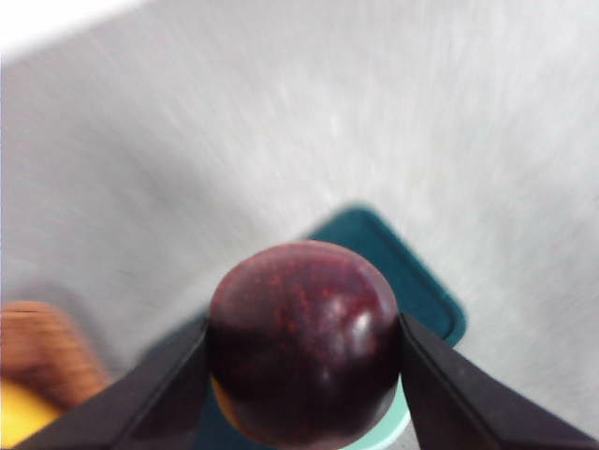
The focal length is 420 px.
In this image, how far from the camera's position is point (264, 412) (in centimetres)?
10.0

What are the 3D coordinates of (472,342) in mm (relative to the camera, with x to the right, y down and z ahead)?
(153, 108, 394)

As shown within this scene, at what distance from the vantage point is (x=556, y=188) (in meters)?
0.472

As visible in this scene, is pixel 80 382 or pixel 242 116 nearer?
pixel 80 382

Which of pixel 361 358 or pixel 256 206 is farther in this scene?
pixel 256 206

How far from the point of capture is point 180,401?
94 millimetres

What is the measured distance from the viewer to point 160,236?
397 mm

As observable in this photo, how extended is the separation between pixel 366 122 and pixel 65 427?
0.444 meters

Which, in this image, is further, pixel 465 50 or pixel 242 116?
pixel 465 50

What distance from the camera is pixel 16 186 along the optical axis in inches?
15.68

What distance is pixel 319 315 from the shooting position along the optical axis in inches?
3.96

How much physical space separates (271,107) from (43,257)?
0.266 m

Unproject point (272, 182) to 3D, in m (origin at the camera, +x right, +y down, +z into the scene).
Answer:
(-0.034, -0.044, 0.434)

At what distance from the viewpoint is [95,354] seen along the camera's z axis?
35.0 cm

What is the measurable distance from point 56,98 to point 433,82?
41.6 cm

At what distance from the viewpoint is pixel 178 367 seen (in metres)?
0.093

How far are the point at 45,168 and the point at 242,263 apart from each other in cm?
37.6
